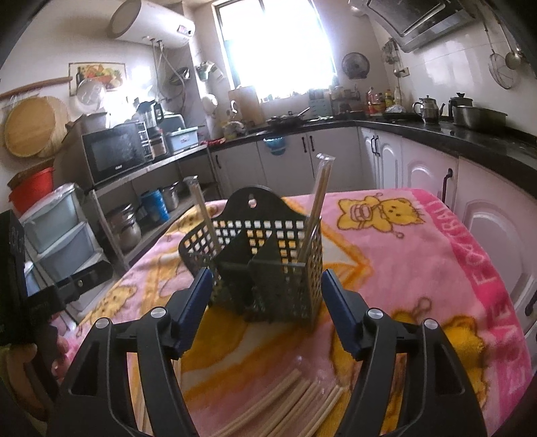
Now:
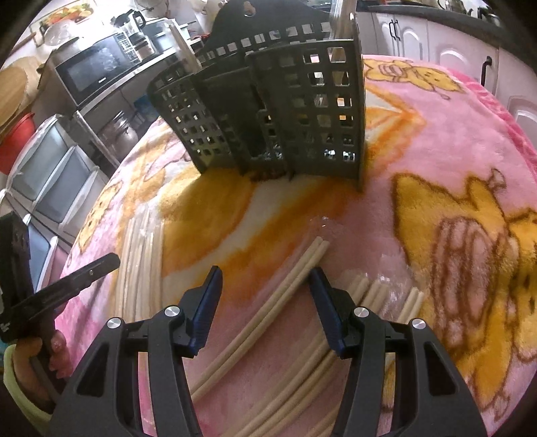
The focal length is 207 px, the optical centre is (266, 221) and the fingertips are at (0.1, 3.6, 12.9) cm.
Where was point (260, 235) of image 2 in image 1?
[249, 356]
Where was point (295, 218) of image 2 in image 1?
[272, 347]
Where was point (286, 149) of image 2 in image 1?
[268, 307]
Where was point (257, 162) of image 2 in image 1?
[249, 310]
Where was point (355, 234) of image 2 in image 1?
[305, 358]
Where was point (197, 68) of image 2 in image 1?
[212, 234]
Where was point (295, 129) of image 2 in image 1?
[273, 299]
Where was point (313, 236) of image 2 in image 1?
[281, 359]
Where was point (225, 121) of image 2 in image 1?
[231, 286]
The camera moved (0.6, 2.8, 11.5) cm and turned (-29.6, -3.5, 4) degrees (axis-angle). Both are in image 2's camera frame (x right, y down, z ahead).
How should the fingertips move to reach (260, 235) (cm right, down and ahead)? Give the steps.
Match in image 1: (249, 356)
Lens distortion: too large to triangulate
Estimated depth ≈ 15.0 cm
Right of the camera = (x - centre x) × depth / focal length = (260 - 266) × 15.0 / 207 = -0.4 cm
Down from the camera = (y - centre y) × depth / focal length = (235 - 221) × 15.0 / 207 = 1.0 cm
From the fingertips = (right, down, depth) - fingertips = (-0.4, 1.0, 15.0) - (0.1, 3.6, 12.9) = (-0.5, -2.6, 2.1) cm
If I closed now, would that point be between the fingertips? no
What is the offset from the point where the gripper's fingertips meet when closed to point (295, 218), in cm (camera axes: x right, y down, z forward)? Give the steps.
Match in image 1: (272, 347)
Lens distortion: too large to triangulate
Estimated depth ≈ 14.9 cm
Right of the camera = (x - centre x) × depth / focal length = (295 - 266) × 14.9 / 207 = 2.1 cm
Down from the camera = (y - centre y) × depth / focal length = (218 - 221) × 14.9 / 207 = -0.2 cm
From the fingertips = (right, down, depth) - fingertips = (2.1, -0.2, 14.9) - (0.1, 3.6, 12.9) = (2.0, -3.8, 2.0) cm
If I closed now, would that point be between the fingertips? no
